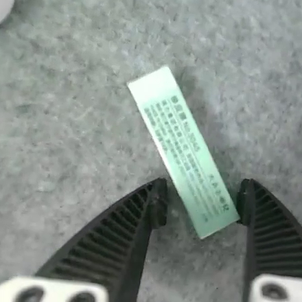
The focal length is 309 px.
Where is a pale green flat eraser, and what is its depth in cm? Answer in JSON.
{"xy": [182, 152], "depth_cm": 11.6}
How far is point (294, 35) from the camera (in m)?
0.127
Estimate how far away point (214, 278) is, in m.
0.121
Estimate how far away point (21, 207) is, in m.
0.112
